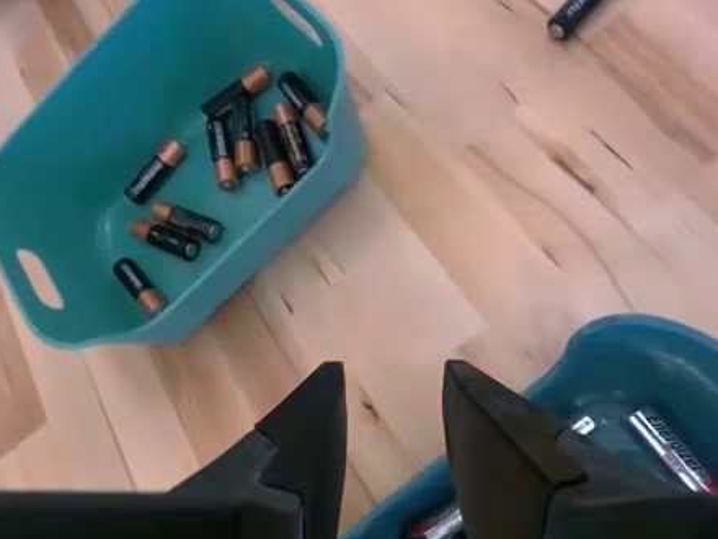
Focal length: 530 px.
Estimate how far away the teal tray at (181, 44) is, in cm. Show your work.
Physical span ≈ 15.4 cm
Opposite edges: (76, 67), (263, 265)
Span in the image = √((263 - 76)² + (265 - 67)²) = 272 px
Depth = focal length · physical span / span in the image = 530 · 15.4 / 272 = 30.0 cm
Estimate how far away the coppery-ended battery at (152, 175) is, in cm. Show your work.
Physical span ≈ 5.0 cm
Opposite edges: (130, 200), (182, 143)
Span in the image = √((182 - 130)² + (200 - 143)²) = 77 px
Depth = focal length · physical span / span in the image = 530 · 5.0 / 77 = 34.4 cm
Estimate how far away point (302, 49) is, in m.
0.301
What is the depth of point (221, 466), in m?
0.064
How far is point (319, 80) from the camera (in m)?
0.313
